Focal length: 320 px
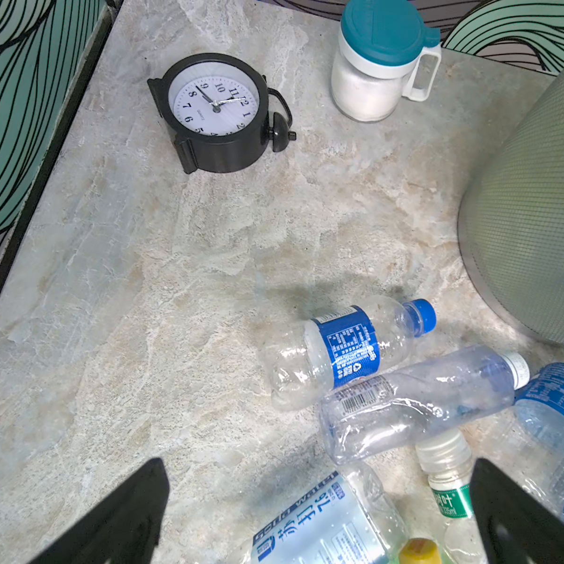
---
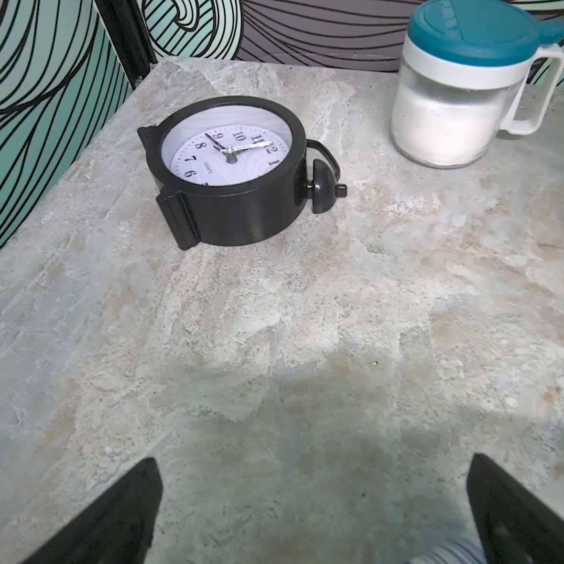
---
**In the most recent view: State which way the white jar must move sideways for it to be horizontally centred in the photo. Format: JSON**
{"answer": "left"}

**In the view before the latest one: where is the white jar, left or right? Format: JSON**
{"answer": "right"}

